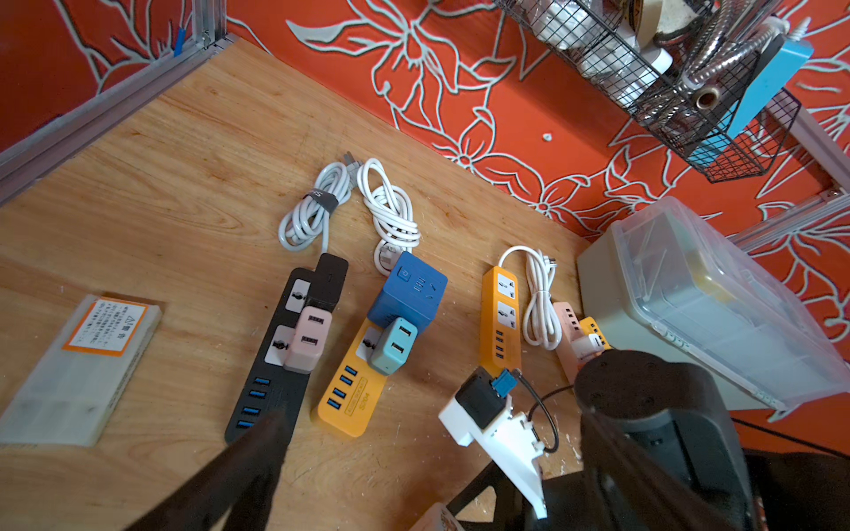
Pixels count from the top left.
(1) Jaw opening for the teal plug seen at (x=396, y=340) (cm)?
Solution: about 3 cm
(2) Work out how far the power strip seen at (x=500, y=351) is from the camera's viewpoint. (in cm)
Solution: about 40 cm
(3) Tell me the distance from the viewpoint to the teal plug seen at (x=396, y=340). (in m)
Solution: about 0.28 m
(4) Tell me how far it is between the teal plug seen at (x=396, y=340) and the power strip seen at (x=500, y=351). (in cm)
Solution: about 18 cm
